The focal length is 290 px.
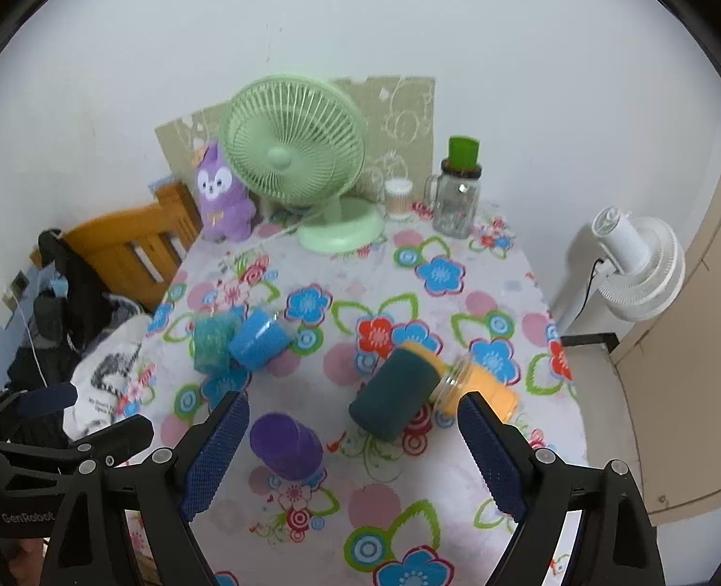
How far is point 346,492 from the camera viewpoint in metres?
0.271

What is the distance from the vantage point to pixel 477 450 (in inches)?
3.46

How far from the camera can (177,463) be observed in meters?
0.062

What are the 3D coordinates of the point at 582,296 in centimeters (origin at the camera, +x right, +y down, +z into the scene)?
(60.2, -0.5, 62.8)

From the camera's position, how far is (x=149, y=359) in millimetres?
406

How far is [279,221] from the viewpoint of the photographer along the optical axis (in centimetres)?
62.6

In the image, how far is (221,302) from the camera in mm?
480

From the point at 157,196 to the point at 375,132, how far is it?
1.712 ft

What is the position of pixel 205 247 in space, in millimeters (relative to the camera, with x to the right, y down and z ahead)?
(-354, -110, 600)

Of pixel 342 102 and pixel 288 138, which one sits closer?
pixel 342 102

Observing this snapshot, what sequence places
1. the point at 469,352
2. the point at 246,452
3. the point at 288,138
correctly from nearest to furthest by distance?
the point at 246,452 → the point at 288,138 → the point at 469,352

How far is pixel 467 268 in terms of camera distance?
1.585ft

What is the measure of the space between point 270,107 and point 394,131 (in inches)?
11.59

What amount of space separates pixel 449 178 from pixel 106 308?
1138 millimetres

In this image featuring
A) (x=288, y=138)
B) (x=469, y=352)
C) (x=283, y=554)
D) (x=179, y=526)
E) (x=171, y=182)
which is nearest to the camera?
(x=179, y=526)

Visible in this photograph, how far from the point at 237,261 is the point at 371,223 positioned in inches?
10.86

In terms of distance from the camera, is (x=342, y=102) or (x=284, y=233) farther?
(x=284, y=233)

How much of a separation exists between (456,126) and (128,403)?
0.792 meters

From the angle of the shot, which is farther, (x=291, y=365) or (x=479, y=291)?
(x=479, y=291)

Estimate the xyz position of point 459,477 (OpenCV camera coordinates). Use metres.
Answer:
(0.115, 0.206, 0.270)

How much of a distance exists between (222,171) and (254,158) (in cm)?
20.3

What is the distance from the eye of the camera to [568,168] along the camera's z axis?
523mm

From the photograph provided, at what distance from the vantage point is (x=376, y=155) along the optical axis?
0.563 m
